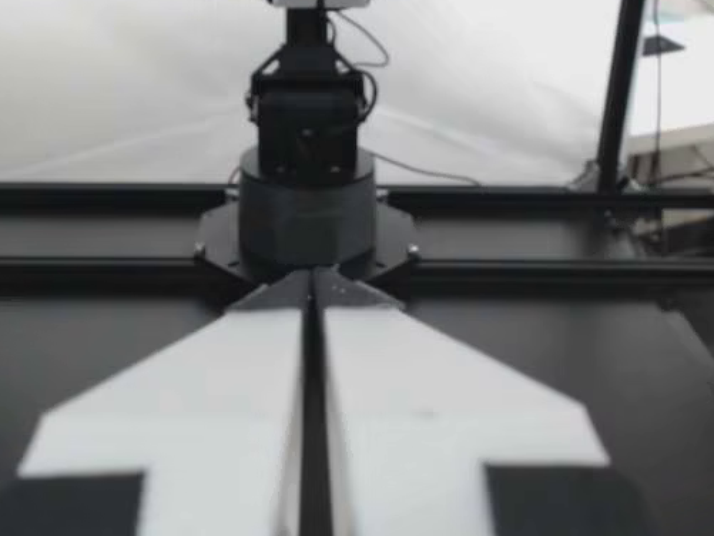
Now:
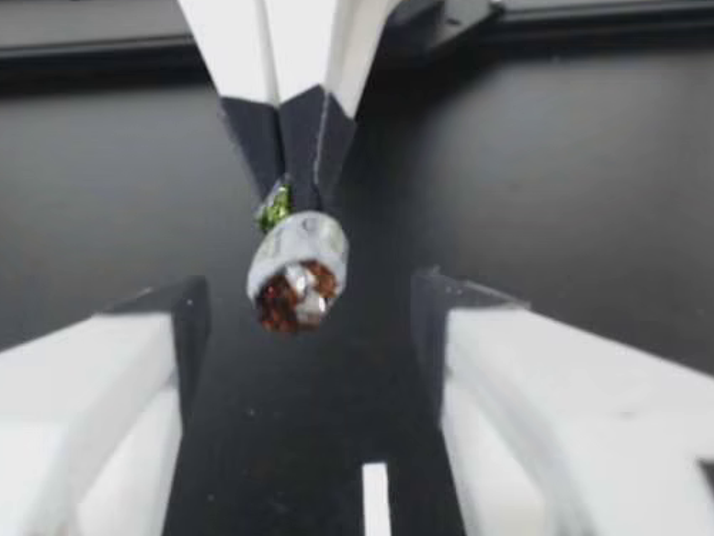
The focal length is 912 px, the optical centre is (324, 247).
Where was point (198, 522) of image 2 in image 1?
out of view
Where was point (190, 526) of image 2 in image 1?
out of view
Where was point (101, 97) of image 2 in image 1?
[101, 301]
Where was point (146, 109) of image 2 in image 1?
[136, 312]
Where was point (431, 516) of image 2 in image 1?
out of view
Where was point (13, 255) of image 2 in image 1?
[27, 415]
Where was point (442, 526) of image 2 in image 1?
out of view
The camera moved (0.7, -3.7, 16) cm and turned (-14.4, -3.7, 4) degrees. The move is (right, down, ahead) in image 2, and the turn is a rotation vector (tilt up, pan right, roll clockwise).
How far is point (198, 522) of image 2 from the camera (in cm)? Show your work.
Match in image 1: out of view, so can't triangulate
Depth by eye ≈ 35.3 cm
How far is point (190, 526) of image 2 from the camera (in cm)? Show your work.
Match in image 1: out of view, so can't triangulate
Depth by eye ≈ 35.2 cm
